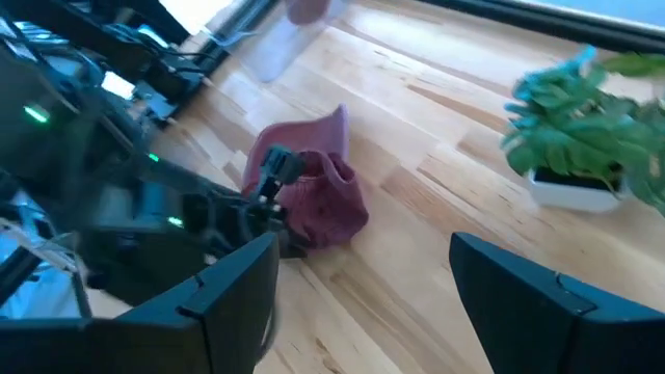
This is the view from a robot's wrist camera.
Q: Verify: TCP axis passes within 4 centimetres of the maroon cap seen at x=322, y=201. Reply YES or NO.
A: NO
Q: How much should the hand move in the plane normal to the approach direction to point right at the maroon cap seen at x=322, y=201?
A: It's 1 inch to the left and 4 inches down in the gripper's frame.
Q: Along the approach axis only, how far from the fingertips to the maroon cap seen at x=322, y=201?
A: About 10 inches, forward only.
